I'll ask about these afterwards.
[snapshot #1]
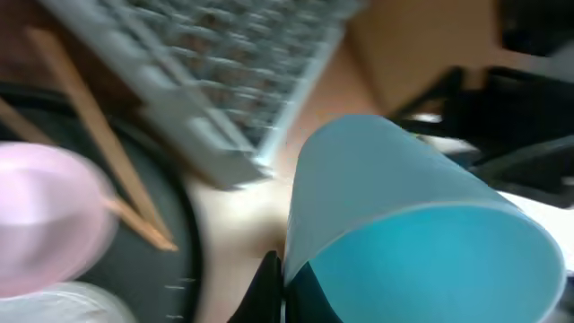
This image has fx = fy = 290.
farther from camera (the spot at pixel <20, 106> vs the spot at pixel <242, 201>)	The spot at pixel <242, 201>.
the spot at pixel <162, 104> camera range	326 millimeters.
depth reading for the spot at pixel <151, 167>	348 millimeters.
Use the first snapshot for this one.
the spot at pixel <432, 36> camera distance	694 millimeters.
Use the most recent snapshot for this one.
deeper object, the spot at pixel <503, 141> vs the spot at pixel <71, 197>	The spot at pixel <71, 197>.
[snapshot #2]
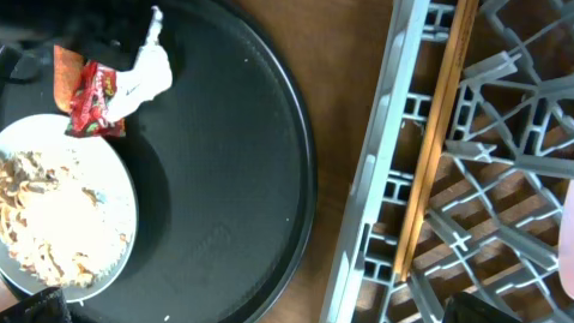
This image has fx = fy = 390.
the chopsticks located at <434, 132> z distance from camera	307 millimeters.
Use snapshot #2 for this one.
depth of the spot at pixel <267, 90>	341 millimeters.
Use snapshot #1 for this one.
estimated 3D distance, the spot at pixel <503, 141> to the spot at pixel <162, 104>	330 millimeters.
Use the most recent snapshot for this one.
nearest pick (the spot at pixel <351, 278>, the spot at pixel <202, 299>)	The spot at pixel <351, 278>.
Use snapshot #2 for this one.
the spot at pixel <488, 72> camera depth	250 millimeters.
